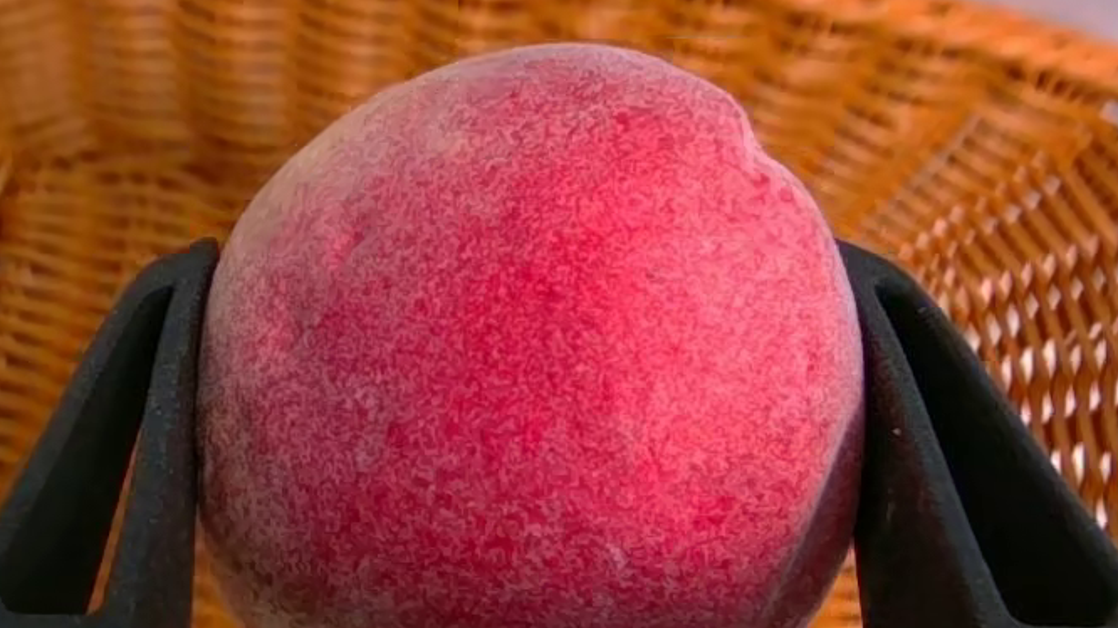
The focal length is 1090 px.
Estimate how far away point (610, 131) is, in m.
0.099
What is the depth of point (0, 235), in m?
0.247
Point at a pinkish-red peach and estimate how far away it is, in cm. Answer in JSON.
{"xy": [534, 326], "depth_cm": 9.1}
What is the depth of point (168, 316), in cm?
11.3
